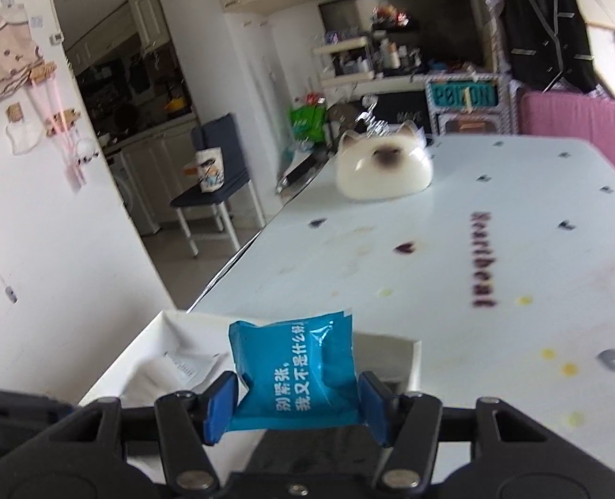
**Question:** Is pixel (277, 245) in excess of 71 cm from the lens? Return a boolean.
**Answer:** false

**Question:** How much is the distance from the blue sachet near (296, 373) to pixel (277, 245)?
**Answer:** 40.0 cm

**Question:** Assess if pixel (52, 394) is at a larger distance from the camera than pixel (417, 224). Return a boolean.
**Answer:** true

**Question:** what depth is the blue sachet near (296, 373) at
**Answer:** 13.8 cm

**Question:** Looking at this photo, would you say pixel (513, 339) is nearer to the camera than pixel (156, 228)? Return a boolean.
**Answer:** true

**Question:** How far away from the viewer does pixel (544, 395) sit?
**Answer:** 21.5 cm

**Question:** Can you tell how far pixel (505, 232) is from the camera?
**Answer:** 42.6 cm

